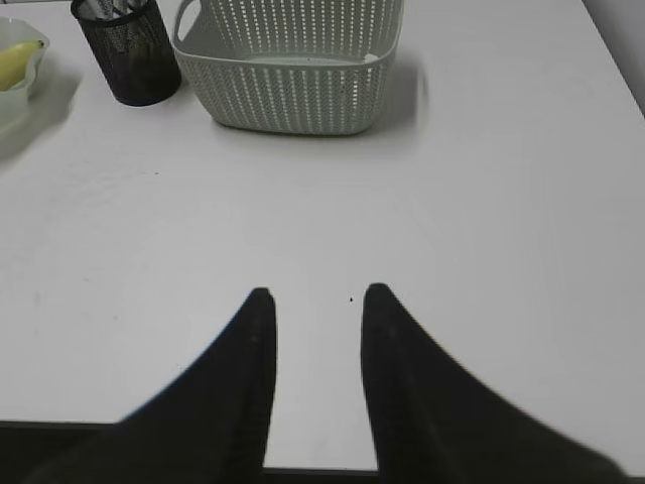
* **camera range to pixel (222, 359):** 85 mm
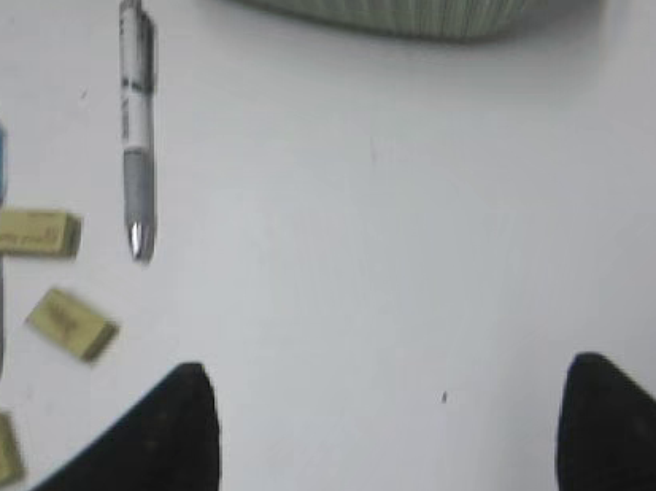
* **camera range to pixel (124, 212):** 368 mm
